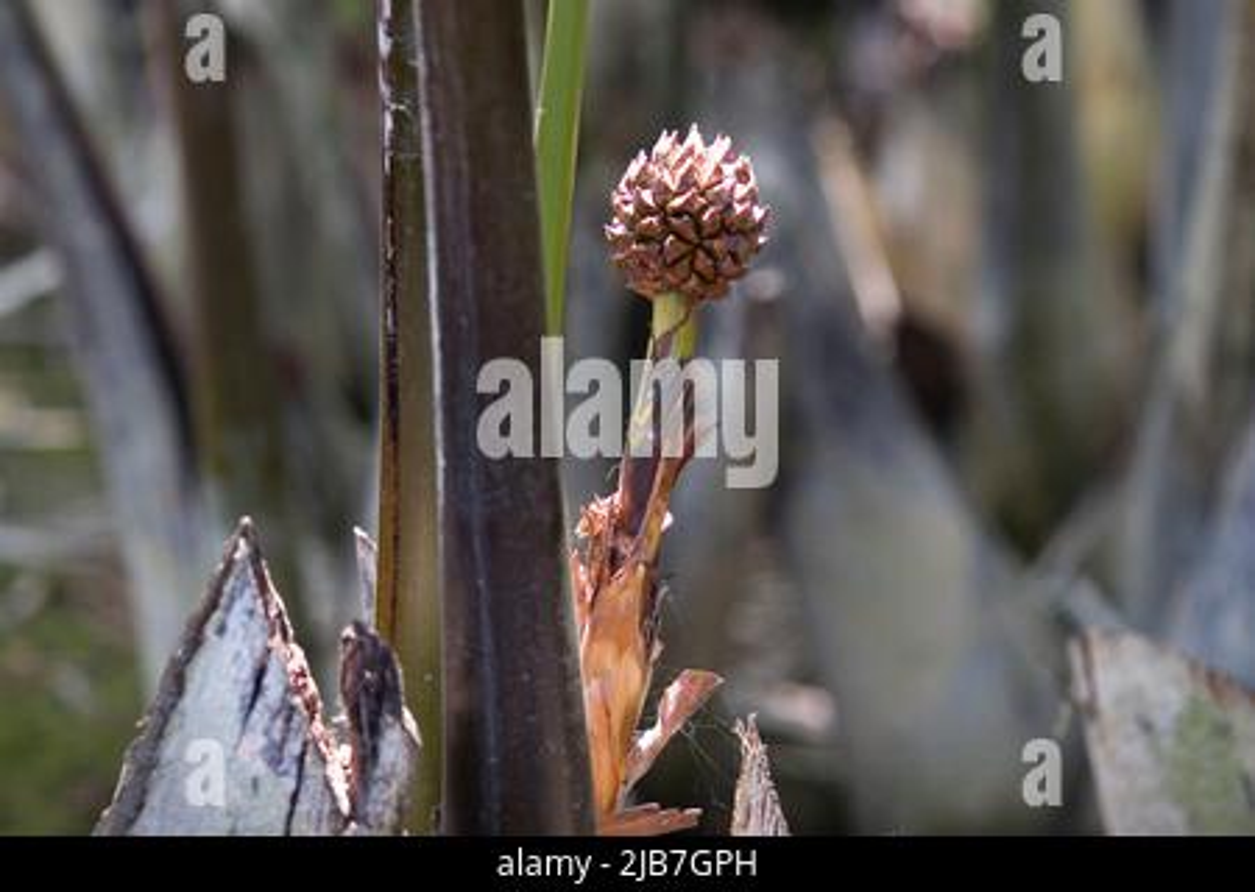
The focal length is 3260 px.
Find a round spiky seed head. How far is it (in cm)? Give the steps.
Location: (687, 218)
Edges: (653, 296), (718, 137)
Span in pixels = √((718 − 653)² + (296 − 137)²) = 172 px
Actual span ≈ 10.0 cm
Distance = focal length × actual span / span in pixels = 3260 × 10.0 / 172 = 189.5 cm
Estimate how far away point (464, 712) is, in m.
1.85
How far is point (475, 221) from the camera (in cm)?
180.2
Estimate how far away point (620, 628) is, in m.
1.93
